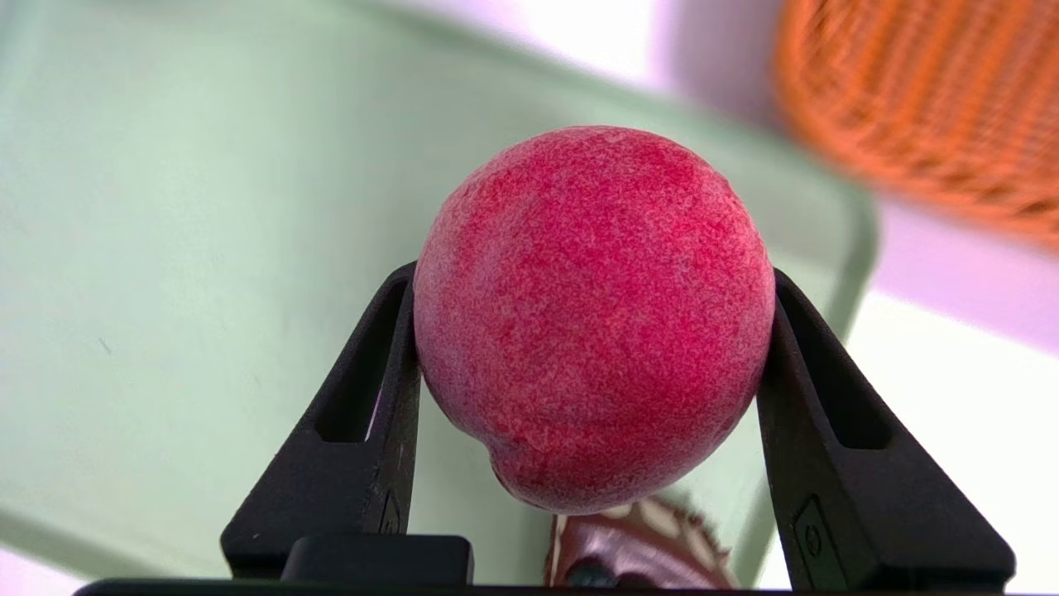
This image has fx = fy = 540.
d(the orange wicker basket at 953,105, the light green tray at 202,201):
31.9 cm.
